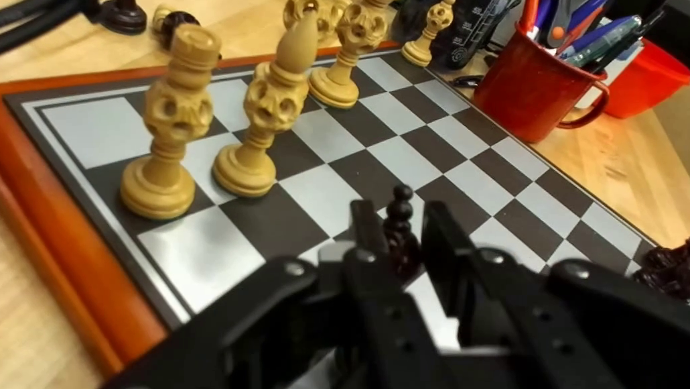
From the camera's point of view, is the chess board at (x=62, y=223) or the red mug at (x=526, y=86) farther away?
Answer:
the red mug
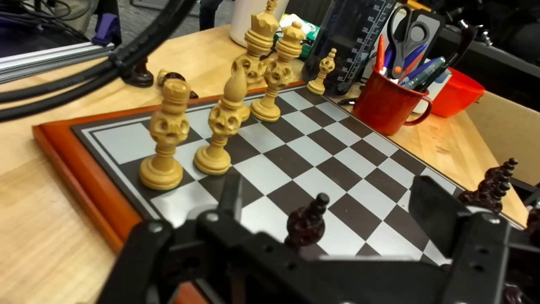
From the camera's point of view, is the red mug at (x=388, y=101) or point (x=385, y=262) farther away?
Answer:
the red mug at (x=388, y=101)
